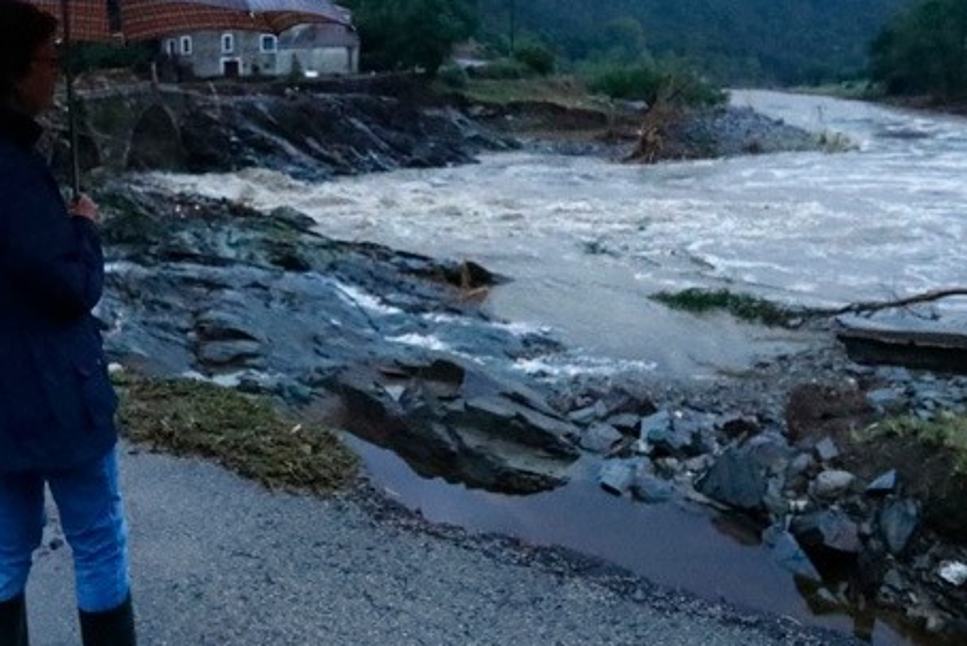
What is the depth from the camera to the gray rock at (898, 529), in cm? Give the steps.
Edge pixels: (898, 494), (898, 556)
Physical size parallel to the image plane ≈ 37.1 cm
Size in the image = 556 - 494 = 62 px
Focal length ≈ 950 px
Depth = focal length · physical size / size in the image = 950 · 37.1 / 62 = 568.5 cm
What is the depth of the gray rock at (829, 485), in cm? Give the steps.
Edge pixels: (810, 483), (854, 482)
Physical size parallel to the image plane ≈ 29.8 cm
Size in the image = √((854 - 810)² + (483 - 482)²) = 44 px
Depth = focal length · physical size / size in the image = 950 · 29.8 / 44 = 643.4 cm
